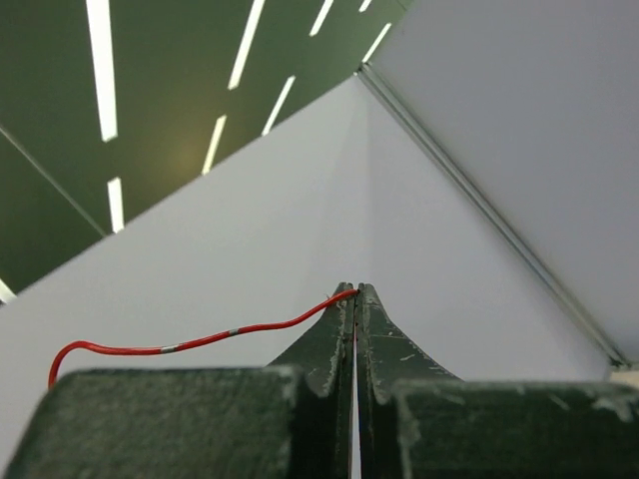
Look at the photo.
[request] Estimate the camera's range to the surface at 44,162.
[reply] approx. 224.1 cm
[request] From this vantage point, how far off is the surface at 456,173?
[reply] approx. 100.5 cm
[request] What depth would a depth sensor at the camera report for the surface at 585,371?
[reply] approx. 97.4 cm
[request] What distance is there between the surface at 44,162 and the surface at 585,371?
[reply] approx. 246.3 cm
